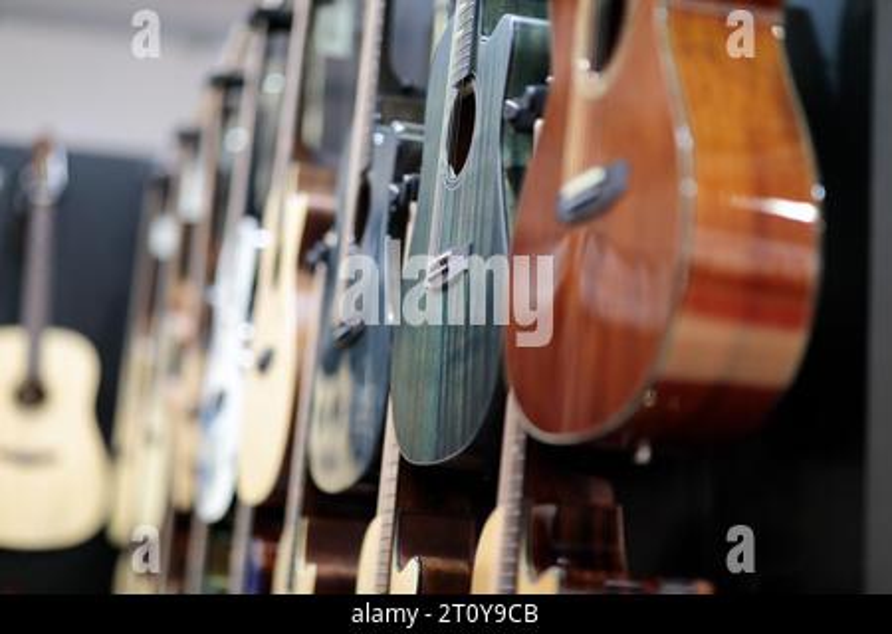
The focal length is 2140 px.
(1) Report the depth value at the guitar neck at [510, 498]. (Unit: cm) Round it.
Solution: About 224 cm.
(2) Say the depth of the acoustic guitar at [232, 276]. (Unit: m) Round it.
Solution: About 4.05 m.
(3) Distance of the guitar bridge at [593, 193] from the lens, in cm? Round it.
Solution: About 209 cm.
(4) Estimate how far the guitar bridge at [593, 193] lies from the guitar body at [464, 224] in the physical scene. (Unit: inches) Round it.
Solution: About 13 in.
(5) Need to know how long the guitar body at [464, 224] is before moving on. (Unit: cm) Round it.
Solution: About 52 cm.
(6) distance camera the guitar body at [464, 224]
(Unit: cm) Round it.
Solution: About 241 cm.
